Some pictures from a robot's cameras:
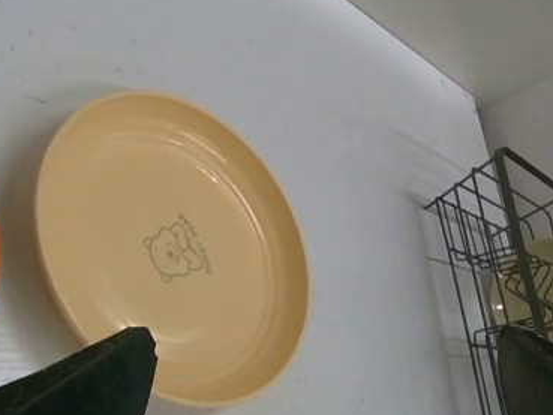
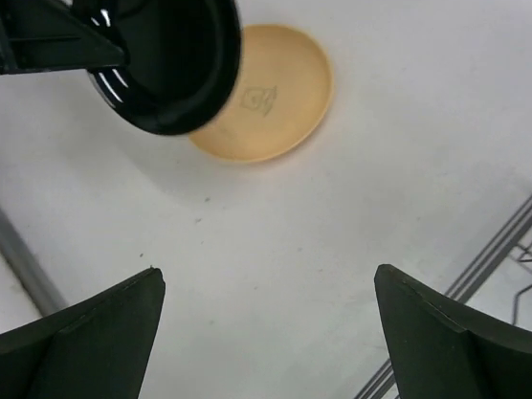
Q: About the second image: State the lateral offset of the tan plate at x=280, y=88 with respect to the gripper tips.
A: right by 5 millimeters
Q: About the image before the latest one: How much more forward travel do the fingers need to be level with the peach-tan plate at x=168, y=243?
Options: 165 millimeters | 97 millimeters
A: 165 millimeters
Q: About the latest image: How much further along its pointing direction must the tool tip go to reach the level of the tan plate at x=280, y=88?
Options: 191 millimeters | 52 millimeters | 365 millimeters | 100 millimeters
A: 365 millimeters
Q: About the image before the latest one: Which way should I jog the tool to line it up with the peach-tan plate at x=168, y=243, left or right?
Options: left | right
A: left
